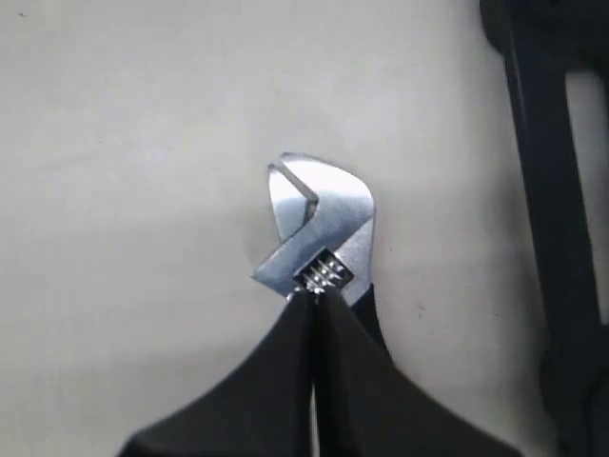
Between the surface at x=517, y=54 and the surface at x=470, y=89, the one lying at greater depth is the surface at x=470, y=89.
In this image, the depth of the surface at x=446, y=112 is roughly 173 millimetres.
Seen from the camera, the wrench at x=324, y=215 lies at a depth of 163 millimetres.
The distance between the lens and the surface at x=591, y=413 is 146 millimetres.
